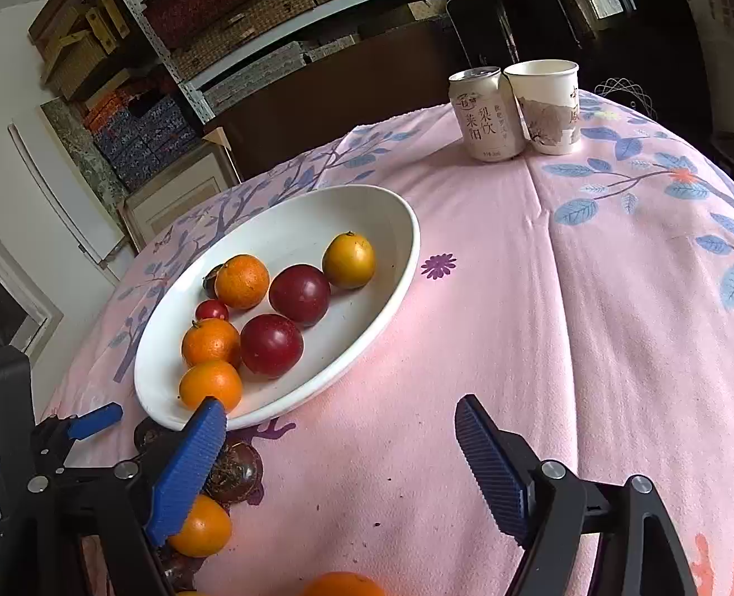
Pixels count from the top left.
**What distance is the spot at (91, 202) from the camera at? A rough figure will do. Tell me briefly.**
112 centimeters, roughly.

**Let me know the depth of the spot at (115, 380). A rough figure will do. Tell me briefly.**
The spot at (115, 380) sits about 31 centimeters away.

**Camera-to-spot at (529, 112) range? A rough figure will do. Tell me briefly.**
Roughly 26 centimeters.

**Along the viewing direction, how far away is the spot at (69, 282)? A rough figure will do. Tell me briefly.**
Around 101 centimeters.

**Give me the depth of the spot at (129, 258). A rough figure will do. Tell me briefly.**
Estimated at 132 centimeters.

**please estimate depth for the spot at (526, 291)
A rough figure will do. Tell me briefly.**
Roughly 19 centimeters from the viewpoint.

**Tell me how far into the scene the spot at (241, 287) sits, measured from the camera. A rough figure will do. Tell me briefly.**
That's 26 centimeters.

